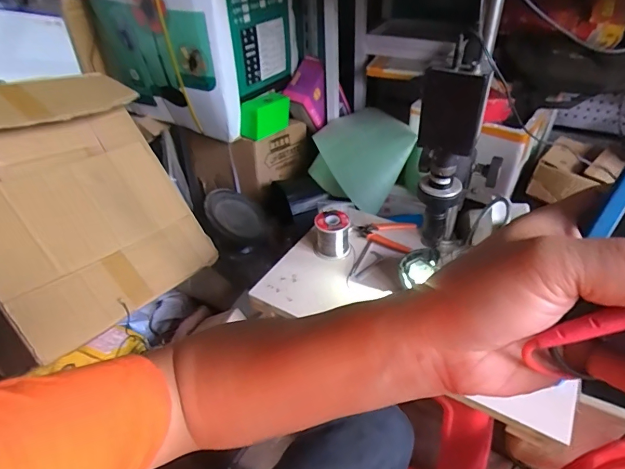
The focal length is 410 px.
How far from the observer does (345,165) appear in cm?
113.1

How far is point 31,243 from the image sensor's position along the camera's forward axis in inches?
30.53

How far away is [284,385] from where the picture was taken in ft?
0.835

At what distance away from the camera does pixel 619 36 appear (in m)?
0.989

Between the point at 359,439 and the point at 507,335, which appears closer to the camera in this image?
the point at 507,335

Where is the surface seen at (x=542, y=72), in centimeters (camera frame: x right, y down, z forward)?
(61.2, -43.1, 106.7)

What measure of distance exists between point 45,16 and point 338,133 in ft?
2.932

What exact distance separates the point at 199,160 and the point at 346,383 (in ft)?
4.028

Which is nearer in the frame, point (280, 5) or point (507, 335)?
point (507, 335)

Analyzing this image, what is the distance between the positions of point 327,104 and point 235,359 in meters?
1.101

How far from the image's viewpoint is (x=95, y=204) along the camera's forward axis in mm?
893

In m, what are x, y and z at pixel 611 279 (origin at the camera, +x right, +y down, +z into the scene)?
(0.102, 0.015, 0.137)

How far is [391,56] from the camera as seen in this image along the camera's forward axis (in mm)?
1289

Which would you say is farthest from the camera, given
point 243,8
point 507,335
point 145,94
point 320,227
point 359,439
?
point 145,94

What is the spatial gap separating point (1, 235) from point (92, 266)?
0.500 ft

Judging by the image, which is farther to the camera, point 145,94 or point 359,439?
point 145,94

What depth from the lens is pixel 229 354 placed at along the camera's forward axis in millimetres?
292

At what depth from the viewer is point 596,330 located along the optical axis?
0.490 feet

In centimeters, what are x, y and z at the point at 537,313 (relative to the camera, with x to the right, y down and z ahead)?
(8.6, 3.0, 15.4)

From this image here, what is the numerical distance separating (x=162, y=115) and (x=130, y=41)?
0.233m

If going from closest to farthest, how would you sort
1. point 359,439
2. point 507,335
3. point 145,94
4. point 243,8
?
point 507,335 → point 359,439 → point 243,8 → point 145,94

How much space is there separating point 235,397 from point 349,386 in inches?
3.76

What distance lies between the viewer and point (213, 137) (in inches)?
48.93
